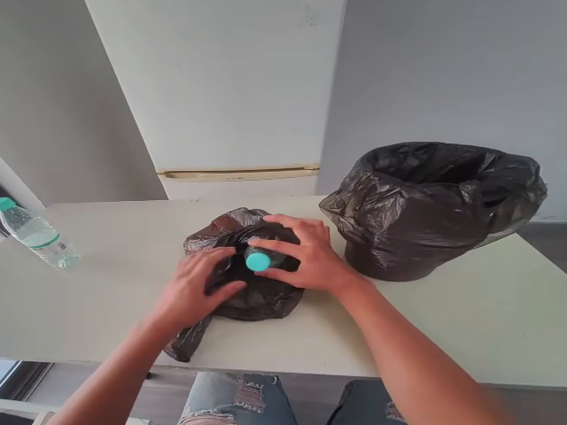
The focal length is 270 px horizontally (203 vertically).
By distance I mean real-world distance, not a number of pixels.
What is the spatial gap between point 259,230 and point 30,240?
1.537 ft

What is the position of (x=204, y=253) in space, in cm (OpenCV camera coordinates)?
(-10.6, 7.3, 35.0)

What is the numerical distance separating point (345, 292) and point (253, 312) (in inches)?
5.58

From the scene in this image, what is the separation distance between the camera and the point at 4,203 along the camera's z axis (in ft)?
1.360

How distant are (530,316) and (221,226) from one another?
548 mm

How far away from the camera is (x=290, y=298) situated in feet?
1.334

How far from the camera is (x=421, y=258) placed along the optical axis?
369mm

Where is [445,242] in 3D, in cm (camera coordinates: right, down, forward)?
(18.9, 5.1, 35.9)

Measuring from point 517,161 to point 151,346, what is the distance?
1.782ft

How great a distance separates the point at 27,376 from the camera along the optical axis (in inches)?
31.78

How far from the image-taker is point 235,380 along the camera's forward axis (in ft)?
1.489

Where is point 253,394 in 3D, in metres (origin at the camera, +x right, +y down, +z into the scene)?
(-0.050, 0.442, 0.434)

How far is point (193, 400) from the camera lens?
0.422 m

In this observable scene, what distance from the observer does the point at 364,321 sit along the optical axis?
348 millimetres

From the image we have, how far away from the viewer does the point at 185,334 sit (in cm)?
35.6

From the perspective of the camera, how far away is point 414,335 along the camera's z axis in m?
0.334
